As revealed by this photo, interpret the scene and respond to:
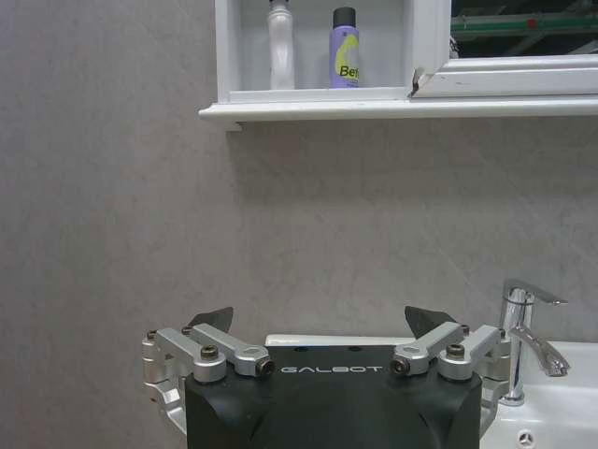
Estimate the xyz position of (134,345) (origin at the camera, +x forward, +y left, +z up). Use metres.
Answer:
(0.686, 0.314, -0.219)

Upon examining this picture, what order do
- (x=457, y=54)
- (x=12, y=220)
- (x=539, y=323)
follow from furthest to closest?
(x=12, y=220) > (x=539, y=323) > (x=457, y=54)

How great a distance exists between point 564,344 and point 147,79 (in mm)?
844

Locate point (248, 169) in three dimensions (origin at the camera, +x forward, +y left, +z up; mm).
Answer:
(637, 91, 104)

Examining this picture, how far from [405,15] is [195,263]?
0.541 m

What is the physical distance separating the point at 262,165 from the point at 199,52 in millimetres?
218

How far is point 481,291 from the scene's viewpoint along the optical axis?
2.057ft

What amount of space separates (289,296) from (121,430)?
44.9 cm

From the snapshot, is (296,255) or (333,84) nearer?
(333,84)

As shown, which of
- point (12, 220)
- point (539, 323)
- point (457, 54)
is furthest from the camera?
point (12, 220)

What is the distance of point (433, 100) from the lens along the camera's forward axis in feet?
1.612

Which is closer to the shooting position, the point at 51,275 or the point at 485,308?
the point at 485,308

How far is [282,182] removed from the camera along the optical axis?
0.634 meters

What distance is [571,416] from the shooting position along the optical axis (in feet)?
1.756

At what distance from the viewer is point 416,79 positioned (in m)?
0.490

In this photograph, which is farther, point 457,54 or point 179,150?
point 179,150

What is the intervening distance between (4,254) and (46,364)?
23.0cm

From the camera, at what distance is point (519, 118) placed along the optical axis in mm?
585

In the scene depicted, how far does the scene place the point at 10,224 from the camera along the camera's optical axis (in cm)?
68.8

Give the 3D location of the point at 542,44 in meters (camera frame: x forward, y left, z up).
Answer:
(0.495, -0.330, 0.253)

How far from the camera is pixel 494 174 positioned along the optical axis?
1.971ft

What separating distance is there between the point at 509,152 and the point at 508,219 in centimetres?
11.1

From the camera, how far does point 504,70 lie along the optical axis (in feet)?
1.555
